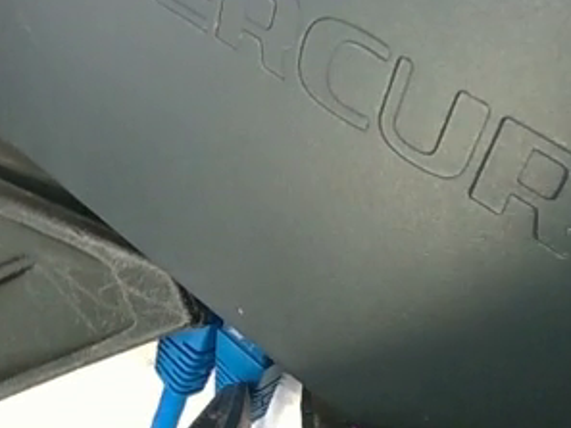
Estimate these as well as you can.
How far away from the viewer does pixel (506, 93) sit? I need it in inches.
3.2 in.

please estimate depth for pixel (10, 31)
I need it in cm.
The camera is 14.1 cm from pixel (10, 31).

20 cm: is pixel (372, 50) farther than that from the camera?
No.

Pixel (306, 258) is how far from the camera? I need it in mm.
Roughly 108 mm from the viewpoint.

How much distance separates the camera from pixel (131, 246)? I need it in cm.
Its depth is about 13.8 cm.

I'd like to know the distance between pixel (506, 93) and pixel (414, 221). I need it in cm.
That's roughly 2.0 cm.

